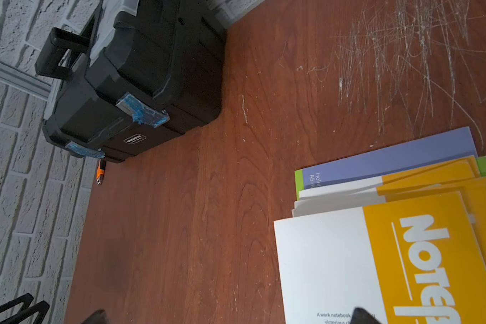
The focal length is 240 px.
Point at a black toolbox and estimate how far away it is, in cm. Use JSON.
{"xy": [137, 88], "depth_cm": 32.5}
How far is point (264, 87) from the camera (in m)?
0.354
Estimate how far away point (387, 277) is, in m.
0.183
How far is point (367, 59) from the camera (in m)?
0.262
